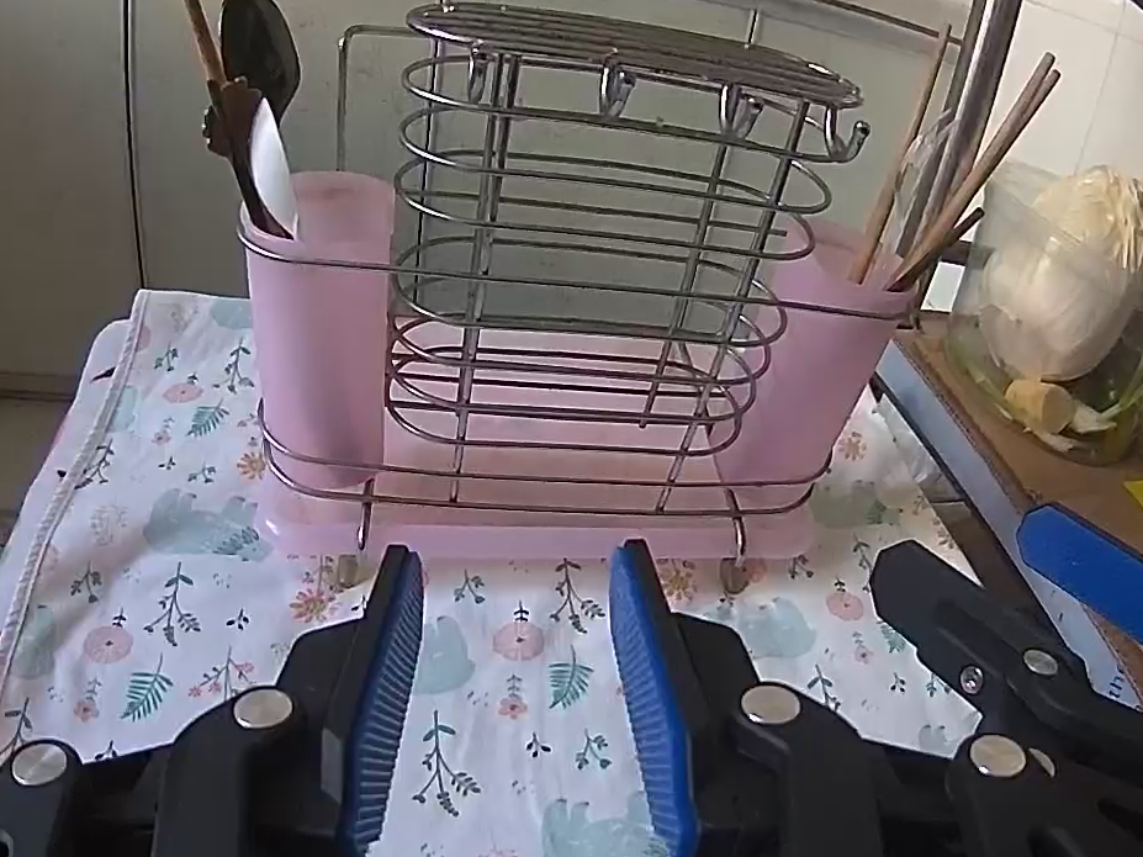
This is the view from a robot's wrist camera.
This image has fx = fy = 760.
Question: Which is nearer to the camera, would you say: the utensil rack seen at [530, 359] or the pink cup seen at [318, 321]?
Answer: The pink cup

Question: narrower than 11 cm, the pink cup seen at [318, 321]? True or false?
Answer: True

